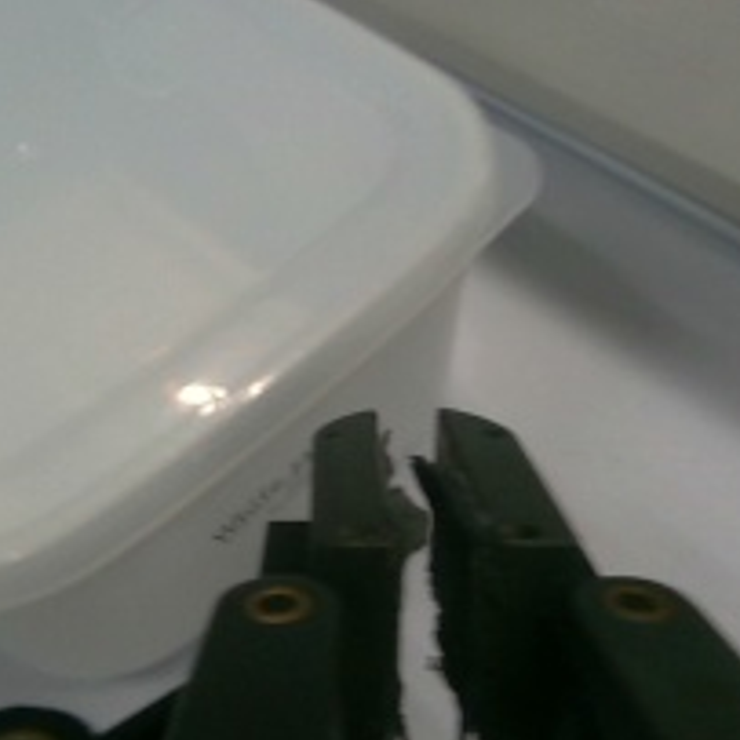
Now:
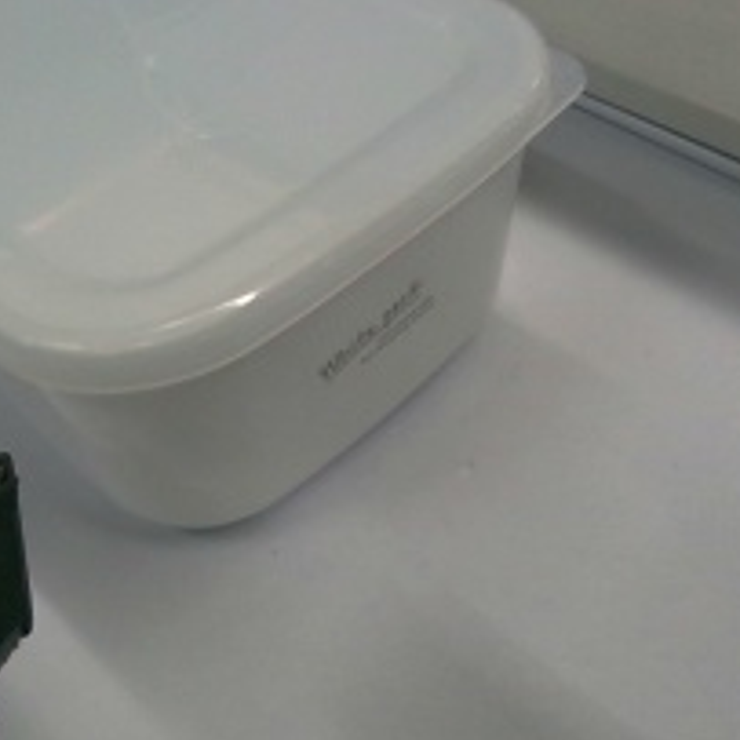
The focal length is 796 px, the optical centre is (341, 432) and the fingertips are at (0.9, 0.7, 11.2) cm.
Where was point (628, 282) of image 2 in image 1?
[597, 366]
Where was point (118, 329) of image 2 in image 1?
out of view
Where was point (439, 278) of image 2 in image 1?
[366, 402]
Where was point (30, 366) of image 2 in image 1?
out of view
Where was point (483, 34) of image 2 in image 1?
[417, 124]
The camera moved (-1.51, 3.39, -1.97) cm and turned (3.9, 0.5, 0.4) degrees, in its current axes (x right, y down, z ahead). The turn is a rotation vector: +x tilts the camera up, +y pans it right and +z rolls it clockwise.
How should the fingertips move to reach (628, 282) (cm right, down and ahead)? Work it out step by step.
In image 1: (597, 366)
Lens distortion: small
With the camera's turn undone = (597, 366) rotated by (-3.9, -0.5, -0.4) degrees = (588, 419)
Parallax in y = 419 - 282 = 137 px
Pixels from centre = 419 - 432 = -13 px
Depth = (focal length * move down - pixels from centre * move ahead) / parallax = (796 * 3.39 - (-13) * (-1.97)) / 137 = (2698.44 - 25.61) / 137 = 2672.83 / 137 = 19.5 cm
Right of the camera = (x - centre x) * depth / focal length = (628 - 341) * 19.5 / 796 = 7.0 cm
Down from the camera = (y - centre y) * depth / focal length = (282 - 432) * 19.5 / 796 = -3.7 cm
Offset = (right, down, depth) - fingertips = (7.0, -3.7, 19.5) - (0.9, 0.7, 11.2) = (6.1, -4.4, 8.3) cm
Would closing now pinch that exact spot? no
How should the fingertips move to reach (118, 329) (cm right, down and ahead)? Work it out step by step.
In image 1: out of view, so can't triangulate
Estimated depth ≈ 10.9 cm
Right of the camera = (x - centre x) * depth / focal length = (118 - 341) * 10.9 / 796 = -3.1 cm
Down from the camera = (y - centre y) * depth / focal length = (329 - 432) * 10.9 / 796 = -1.4 cm
Offset = (right, down, depth) - fingertips = (-3.1, -1.4, 10.9) - (0.9, 0.7, 11.2) = (-4.0, -2.1, -0.3) cm
Would closing now pinch that exact spot? no
